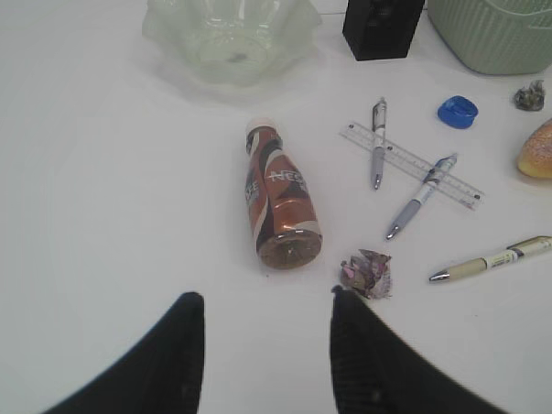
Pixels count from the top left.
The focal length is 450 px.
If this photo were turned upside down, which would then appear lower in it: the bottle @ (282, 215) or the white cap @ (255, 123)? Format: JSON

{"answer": "the white cap"}

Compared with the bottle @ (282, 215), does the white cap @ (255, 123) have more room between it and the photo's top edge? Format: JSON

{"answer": "no"}

